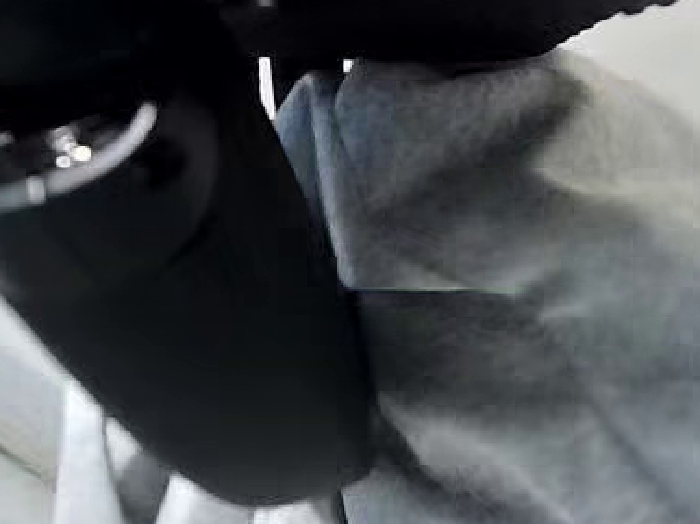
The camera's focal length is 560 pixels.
Operator: Straight-line distance, point column 260, row 208 to point column 134, row 143 in mm?
Robot: 16
Operator: Depth estimate for point column 132, row 421, please. Measure in mm.
Robot: 72
Operator: Between point column 134, row 143 and point column 360, row 86, which is further from where the shot was taken?
Robot: point column 360, row 86
